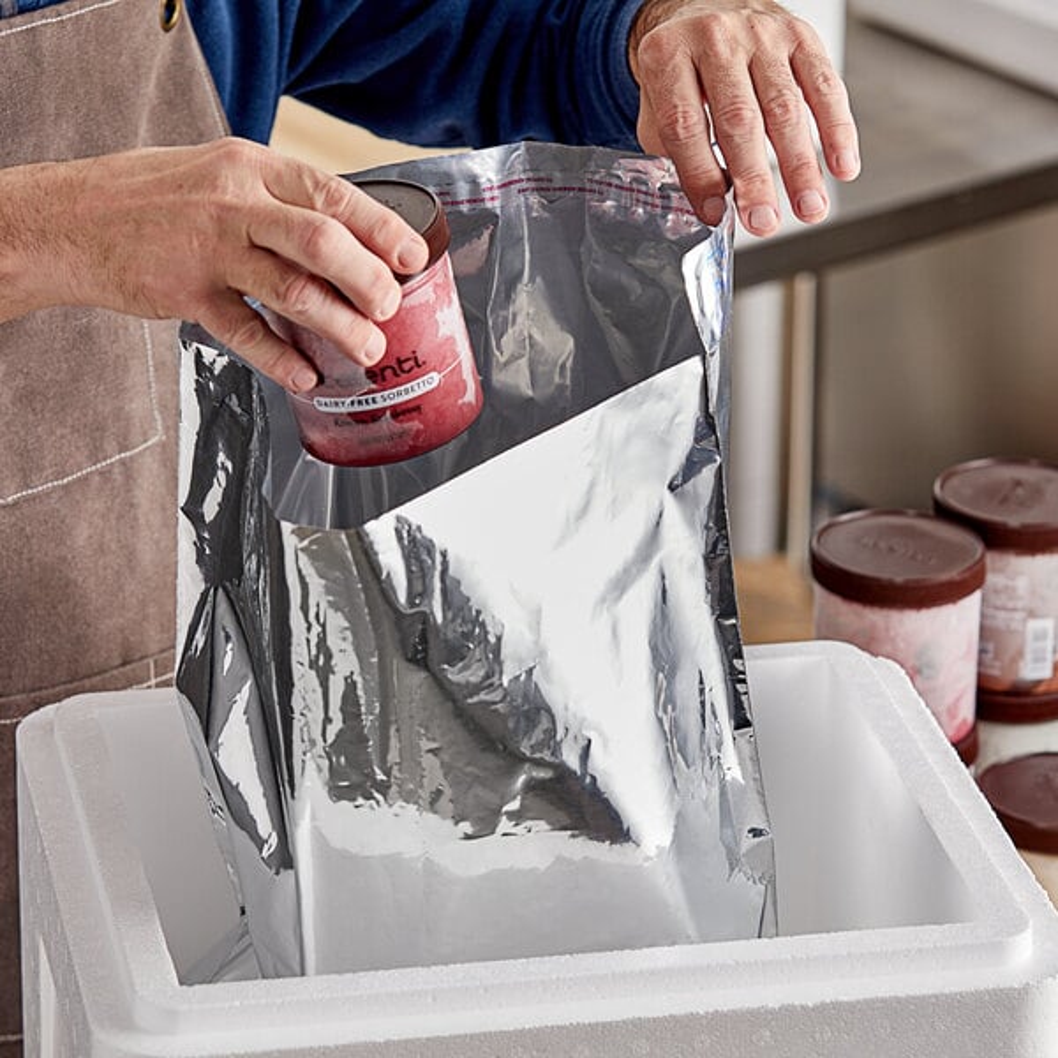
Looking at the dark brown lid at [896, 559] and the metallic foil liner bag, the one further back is the dark brown lid.
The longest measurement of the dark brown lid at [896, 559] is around 0.3 ft.
